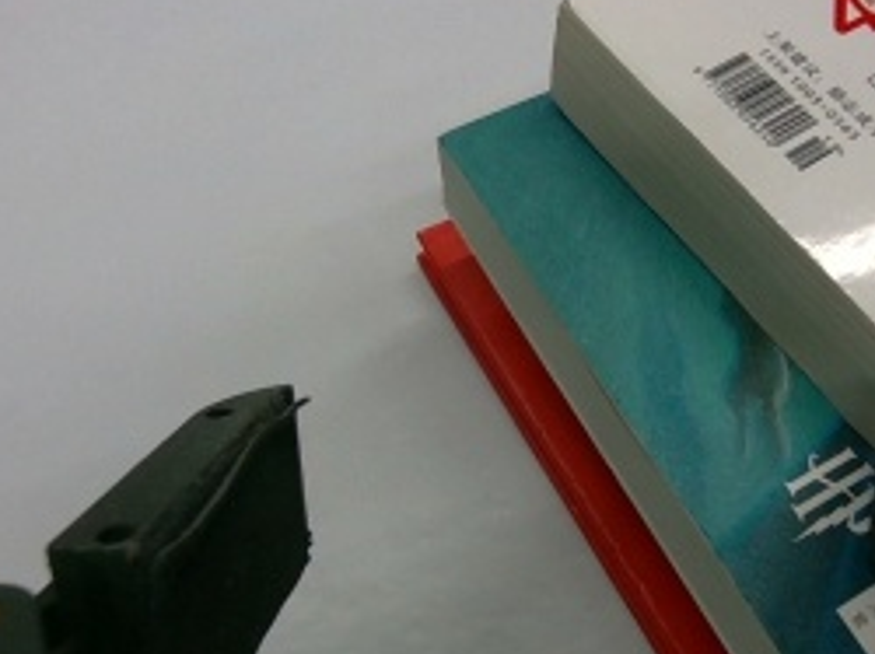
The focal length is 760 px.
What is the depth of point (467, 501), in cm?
15.1
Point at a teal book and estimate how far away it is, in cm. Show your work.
Location: (740, 459)
Opposite edges: (655, 538), (836, 413)
Span in pixels = √((836 − 655)² + (538 − 413)²) = 220 px
Physical span ≈ 3.3 cm
Distance from the camera = focal length × physical span ÷ span in pixels = 760 × 3.3 ÷ 220 = 11.4 cm
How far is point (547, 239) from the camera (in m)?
0.124
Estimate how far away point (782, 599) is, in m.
0.098
